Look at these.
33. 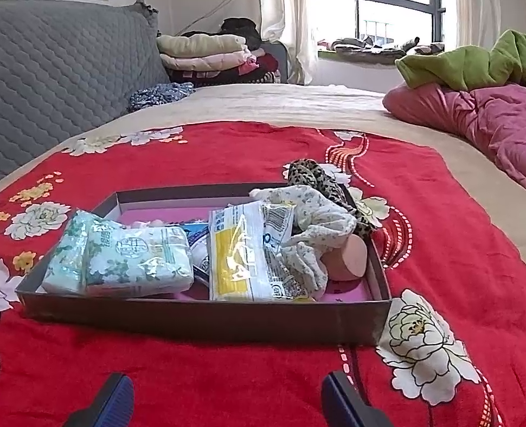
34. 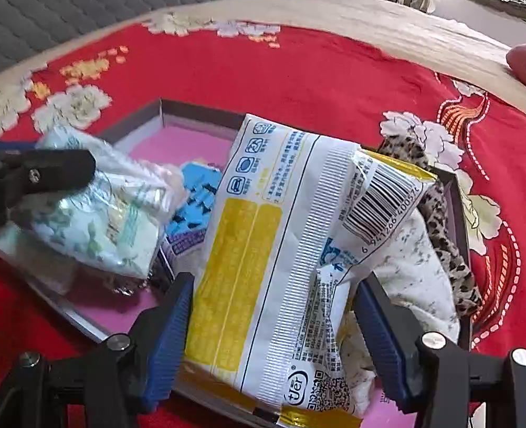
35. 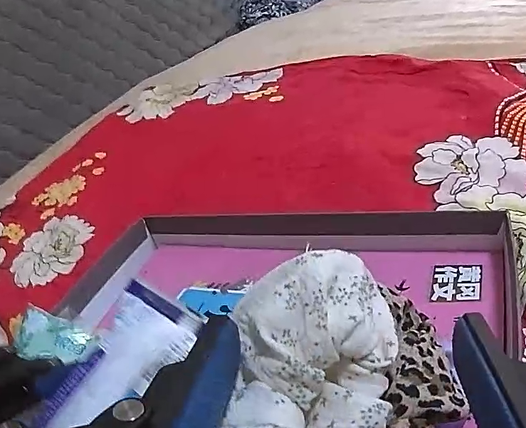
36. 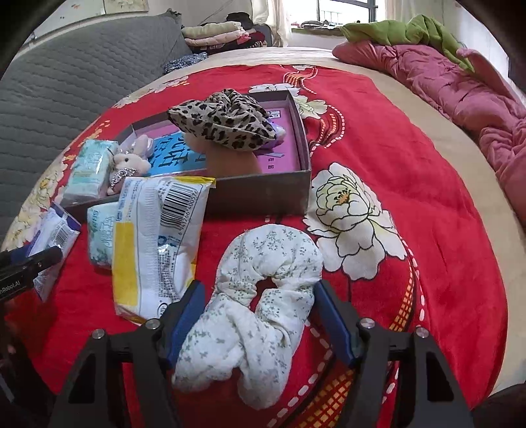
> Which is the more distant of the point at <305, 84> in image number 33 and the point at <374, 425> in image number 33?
The point at <305, 84> in image number 33
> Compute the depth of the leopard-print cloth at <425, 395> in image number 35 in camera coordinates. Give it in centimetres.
14.0cm
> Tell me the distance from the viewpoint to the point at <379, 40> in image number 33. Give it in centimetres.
311.4cm
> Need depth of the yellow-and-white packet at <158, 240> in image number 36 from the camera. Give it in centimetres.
11.6cm
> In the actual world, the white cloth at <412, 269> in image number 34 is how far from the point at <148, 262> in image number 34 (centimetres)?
12.1cm
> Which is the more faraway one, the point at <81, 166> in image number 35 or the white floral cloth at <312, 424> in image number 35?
The point at <81, 166> in image number 35
